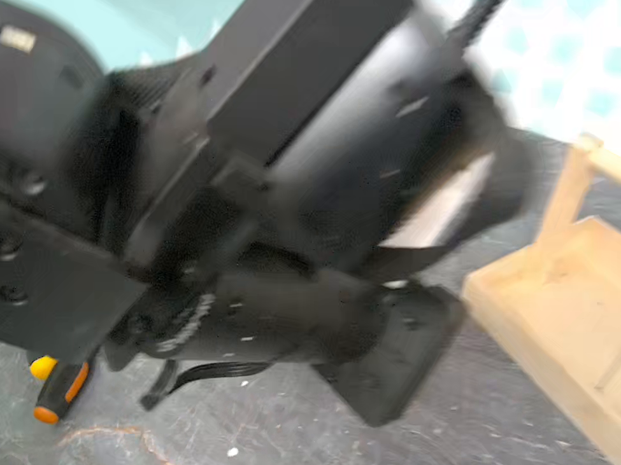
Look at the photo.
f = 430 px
Of the spot at pixel (220, 313) and the spot at pixel (371, 76), the one in front from the camera's view is the spot at pixel (371, 76).
Judging by eye, the spot at pixel (402, 461) is 13.1 inches from the camera.
Between the spot at pixel (565, 340) and the spot at pixel (368, 355), the nearer to the camera turns out to be the spot at pixel (368, 355).
The z-distance from the camera to the spot at pixel (73, 423) is 14.3 inches.
The estimated depth of the spot at pixel (230, 72) from the camera is 4.1 inches.
